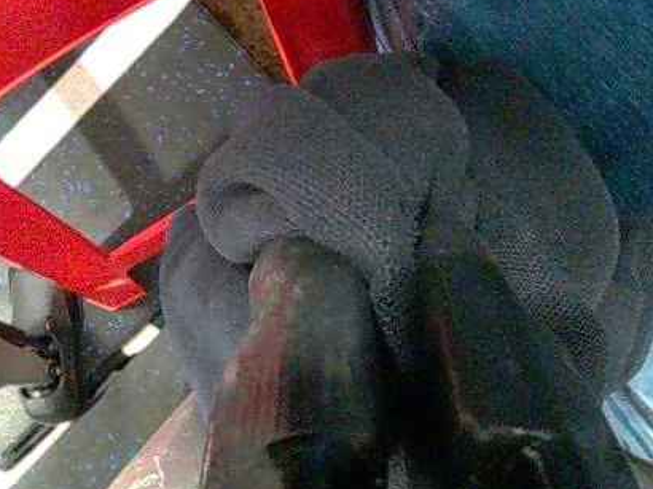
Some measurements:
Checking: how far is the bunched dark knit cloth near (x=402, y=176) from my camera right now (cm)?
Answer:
Close to 8.8 centimetres.
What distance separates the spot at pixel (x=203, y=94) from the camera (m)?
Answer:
Roughly 0.679 metres from the viewpoint.
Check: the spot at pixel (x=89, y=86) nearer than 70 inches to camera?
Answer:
yes
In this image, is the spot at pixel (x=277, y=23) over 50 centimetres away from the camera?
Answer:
no
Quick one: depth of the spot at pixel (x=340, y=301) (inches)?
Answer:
Roughly 2.7 inches from the viewpoint.
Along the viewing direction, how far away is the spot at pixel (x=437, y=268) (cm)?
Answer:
It's roughly 7.2 centimetres from the lens.
